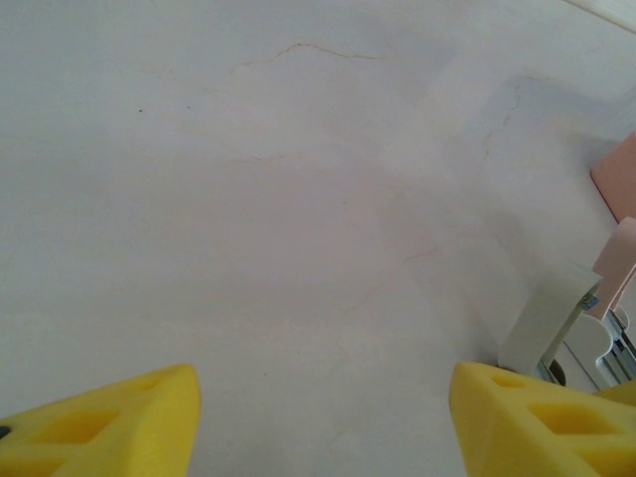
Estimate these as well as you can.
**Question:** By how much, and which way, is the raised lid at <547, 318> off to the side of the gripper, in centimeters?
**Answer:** About 9.3 centimeters right, I think.

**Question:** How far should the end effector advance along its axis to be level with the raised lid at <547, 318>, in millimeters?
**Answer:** 62 millimeters more.

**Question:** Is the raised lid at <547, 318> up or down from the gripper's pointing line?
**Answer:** Shift down.

